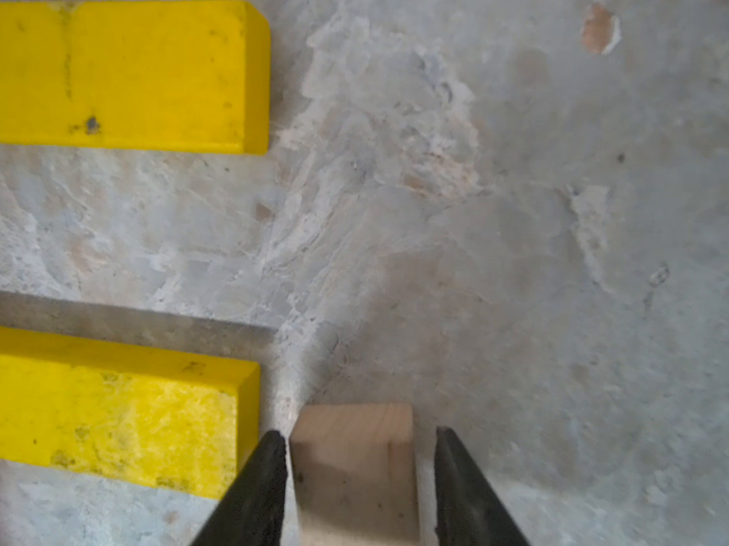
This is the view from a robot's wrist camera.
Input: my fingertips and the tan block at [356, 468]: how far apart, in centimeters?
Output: Distance is 0.9 cm.
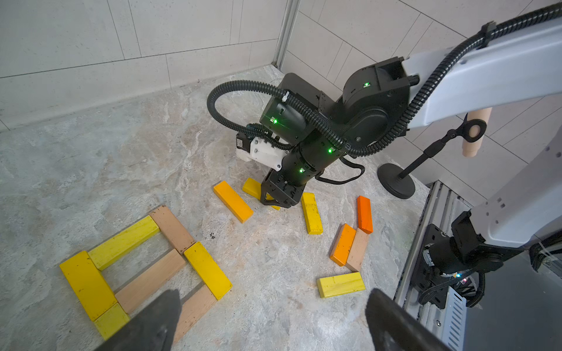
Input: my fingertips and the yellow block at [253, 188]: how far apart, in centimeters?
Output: Distance is 32.7 cm.
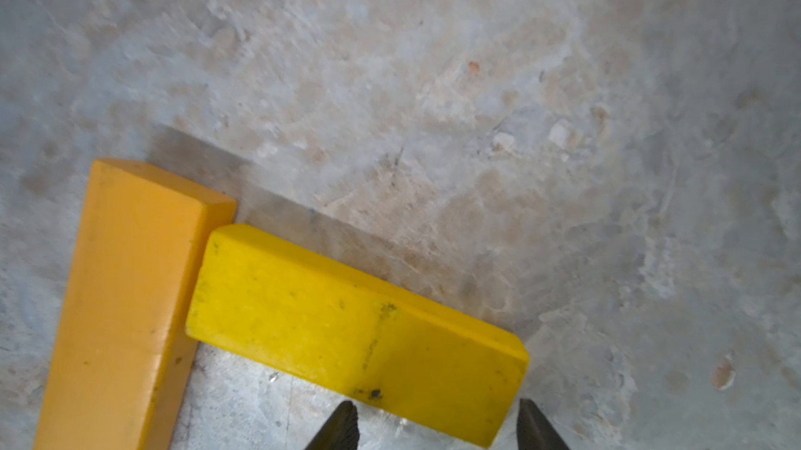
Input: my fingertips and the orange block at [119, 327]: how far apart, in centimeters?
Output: Distance is 9.2 cm.
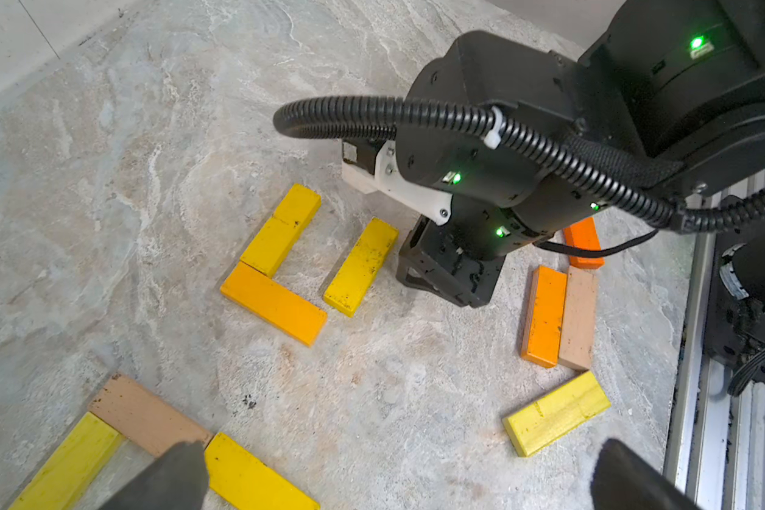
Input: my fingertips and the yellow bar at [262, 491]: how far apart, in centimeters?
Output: Distance is 24.4 cm.
